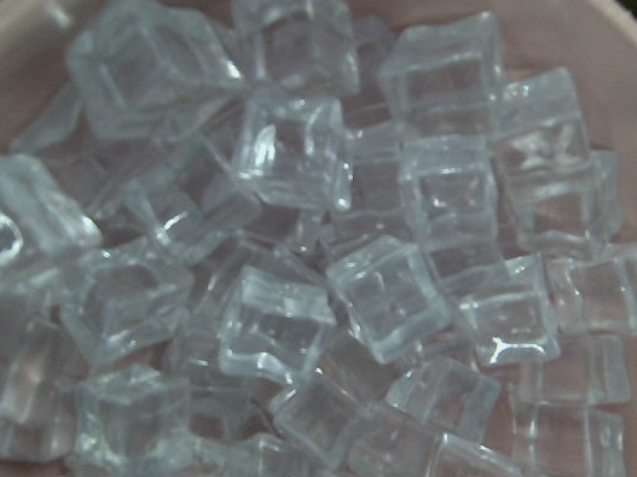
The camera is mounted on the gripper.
Q1. Need to know the nearer one: the surface at (480, 423) or the surface at (482, 1). Reply in plain English.
A1. It's the surface at (482, 1).

Q2. how far apart the surface at (47, 304) and the surface at (480, 423)
(Unit: mm) Reply in plain English.
A2. My estimate is 121 millimetres.

Q3. Quick one: depth of the surface at (519, 157), in mm? Reply in plain English.
A3. 141 millimetres from the camera.

Q4. How far back from the lens is the surface at (215, 464), in mm? Reply in plain English.
A4. Looks like 148 millimetres.

Q5. what is the distance from camera to the surface at (383, 366) minus the distance to the surface at (11, 361)
(Unit: mm) Reply in plain English.
A5. My estimate is 31 millimetres.

